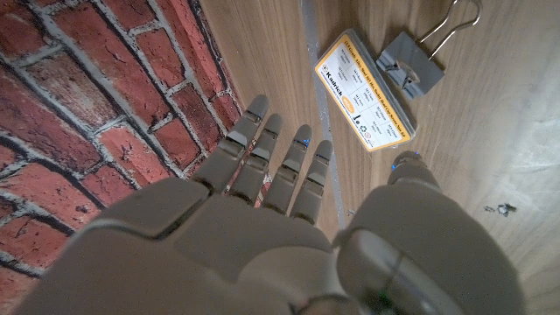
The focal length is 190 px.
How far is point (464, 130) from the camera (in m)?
0.186
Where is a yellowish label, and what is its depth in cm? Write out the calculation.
Position in the image: (341, 69)
Edges: (330, 50), (388, 145)
Span in the image = sqrt((388 - 330)^2 + (145 - 50)^2) = 111 px
Physical span: about 12.3 cm
Depth = focal length * physical span / span in the image = 190 * 12.3 / 111 = 21.1 cm
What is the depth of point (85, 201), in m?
0.356
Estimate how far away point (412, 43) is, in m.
0.170
